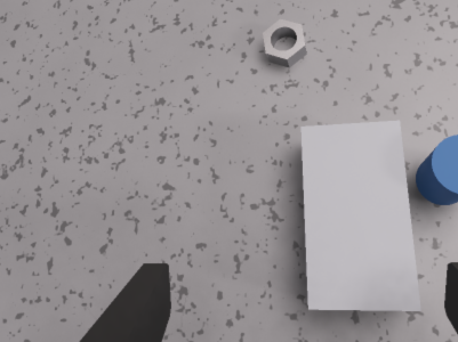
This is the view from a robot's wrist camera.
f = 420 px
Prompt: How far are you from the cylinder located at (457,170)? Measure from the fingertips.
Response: 6.9 cm.

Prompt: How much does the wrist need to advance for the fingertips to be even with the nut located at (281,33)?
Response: 10.9 cm.

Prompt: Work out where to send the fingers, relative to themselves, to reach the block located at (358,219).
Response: Right 2.3 cm, then up 0.1 cm, then forward 4.2 cm.

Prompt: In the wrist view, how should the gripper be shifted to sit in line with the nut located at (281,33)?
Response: Left 0.4 cm, then up 7.0 cm.

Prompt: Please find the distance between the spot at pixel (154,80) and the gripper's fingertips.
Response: 14.2 cm.

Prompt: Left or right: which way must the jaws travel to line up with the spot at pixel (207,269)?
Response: Left.

